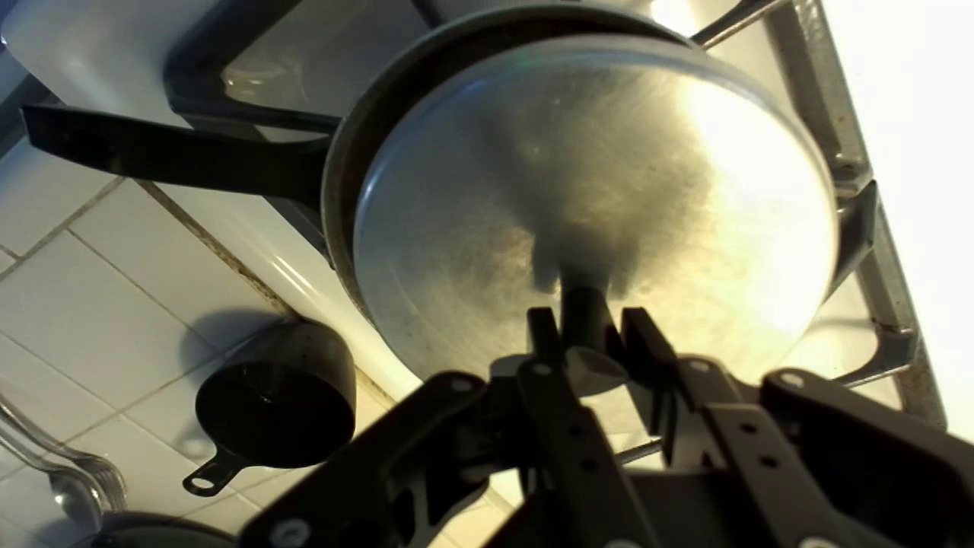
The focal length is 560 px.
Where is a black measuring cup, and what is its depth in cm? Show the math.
Position in the image: (304, 365)
Edge pixels: (199, 423), (354, 375)
Span in the image = √((354 - 199)² + (423 - 375)²) = 162 px
Actual span ≈ 9.7 cm
Depth = focal length · actual span / span in the image = 560 · 9.7 / 162 = 33.5 cm
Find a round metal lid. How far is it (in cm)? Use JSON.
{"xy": [472, 229], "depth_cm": 16.6}
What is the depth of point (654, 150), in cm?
14.5
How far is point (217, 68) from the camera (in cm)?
25.4
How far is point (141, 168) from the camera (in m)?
0.201
